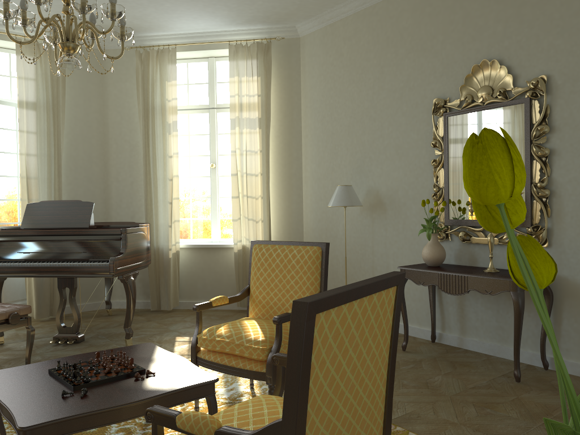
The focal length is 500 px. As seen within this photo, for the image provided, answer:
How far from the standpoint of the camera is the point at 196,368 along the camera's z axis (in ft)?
8.62

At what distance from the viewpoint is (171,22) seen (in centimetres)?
611

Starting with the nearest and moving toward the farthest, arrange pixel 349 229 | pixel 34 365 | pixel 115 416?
pixel 115 416
pixel 34 365
pixel 349 229

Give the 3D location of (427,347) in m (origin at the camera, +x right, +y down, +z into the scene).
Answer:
(1.28, 1.21, 4.68)

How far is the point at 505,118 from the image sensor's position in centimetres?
420

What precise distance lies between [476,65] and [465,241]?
1560 mm

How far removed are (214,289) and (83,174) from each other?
2297mm

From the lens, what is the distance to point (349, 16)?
569cm

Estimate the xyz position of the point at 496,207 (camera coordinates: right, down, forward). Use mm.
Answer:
(155, -7, 378)

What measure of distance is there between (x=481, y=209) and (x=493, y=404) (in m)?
3.40

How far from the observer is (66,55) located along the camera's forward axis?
8.76 feet

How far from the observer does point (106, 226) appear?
503cm

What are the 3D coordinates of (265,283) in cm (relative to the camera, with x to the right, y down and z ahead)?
(-17, 46, 354)

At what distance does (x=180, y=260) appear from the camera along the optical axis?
668 centimetres

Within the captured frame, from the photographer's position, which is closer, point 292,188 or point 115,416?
point 115,416

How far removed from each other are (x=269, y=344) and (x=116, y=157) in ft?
15.4

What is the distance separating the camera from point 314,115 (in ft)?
20.4

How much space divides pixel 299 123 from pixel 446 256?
2.67m

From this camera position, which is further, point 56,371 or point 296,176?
point 296,176

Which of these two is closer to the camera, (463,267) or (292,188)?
(463,267)

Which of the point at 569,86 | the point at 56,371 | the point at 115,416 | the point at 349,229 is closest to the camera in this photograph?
the point at 115,416

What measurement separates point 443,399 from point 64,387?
2.40 metres

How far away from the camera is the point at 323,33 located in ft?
19.9
